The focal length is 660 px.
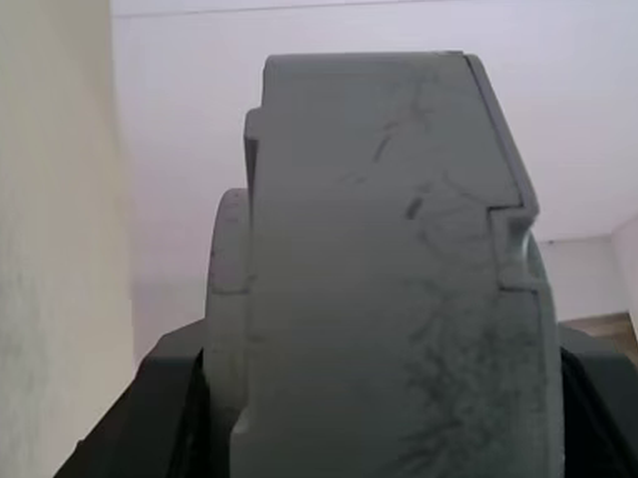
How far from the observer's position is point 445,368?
0.065 meters

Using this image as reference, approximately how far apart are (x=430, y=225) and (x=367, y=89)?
0.026 metres

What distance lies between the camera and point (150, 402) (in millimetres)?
71

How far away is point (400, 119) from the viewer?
85 mm

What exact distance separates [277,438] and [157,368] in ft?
0.070

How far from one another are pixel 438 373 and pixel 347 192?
0.075 ft

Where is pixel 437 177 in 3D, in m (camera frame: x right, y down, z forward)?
(0.013, -0.007, 0.077)

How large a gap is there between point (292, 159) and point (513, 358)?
0.113 ft

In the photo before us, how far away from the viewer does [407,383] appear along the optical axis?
6.4cm

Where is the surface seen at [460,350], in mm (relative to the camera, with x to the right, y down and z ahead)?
(14, 11, 65)

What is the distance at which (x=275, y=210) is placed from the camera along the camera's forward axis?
0.243 ft

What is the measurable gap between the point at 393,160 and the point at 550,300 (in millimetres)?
24

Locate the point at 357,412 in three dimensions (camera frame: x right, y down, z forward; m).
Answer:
(0.004, 0.017, 0.062)

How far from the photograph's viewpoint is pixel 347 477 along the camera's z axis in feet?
0.200

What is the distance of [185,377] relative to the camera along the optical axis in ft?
0.246

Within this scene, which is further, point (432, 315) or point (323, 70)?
point (323, 70)

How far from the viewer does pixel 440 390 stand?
0.210ft

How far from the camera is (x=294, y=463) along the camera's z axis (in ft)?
0.202
